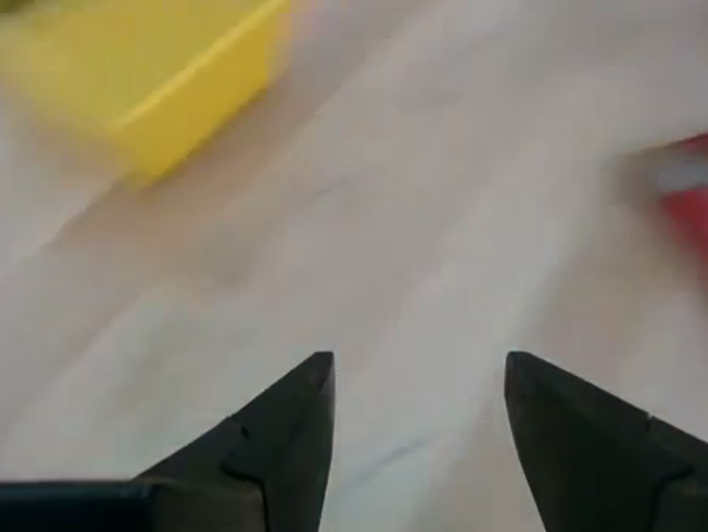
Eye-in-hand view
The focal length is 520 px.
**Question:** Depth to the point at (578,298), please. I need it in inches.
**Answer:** Approx. 9.0 in.

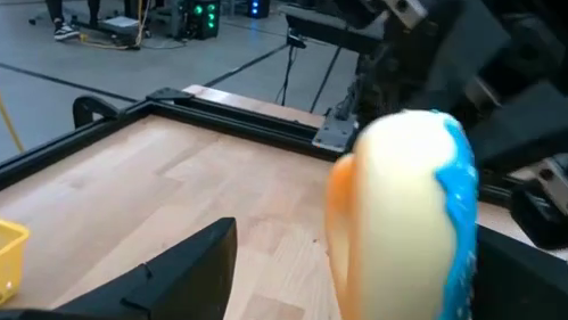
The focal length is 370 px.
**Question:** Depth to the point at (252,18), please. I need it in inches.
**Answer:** Approx. 222.1 in.

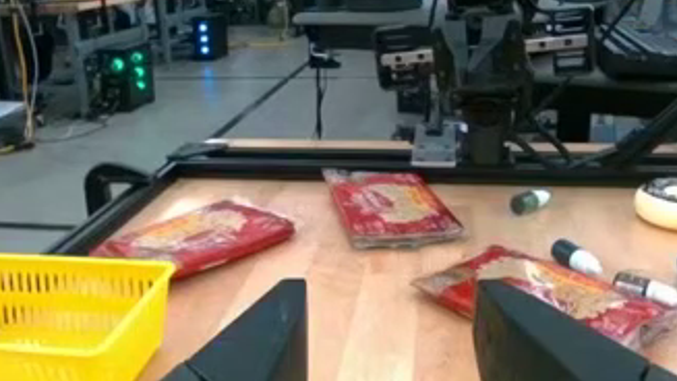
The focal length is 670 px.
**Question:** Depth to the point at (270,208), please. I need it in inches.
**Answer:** Approx. 27.3 in.

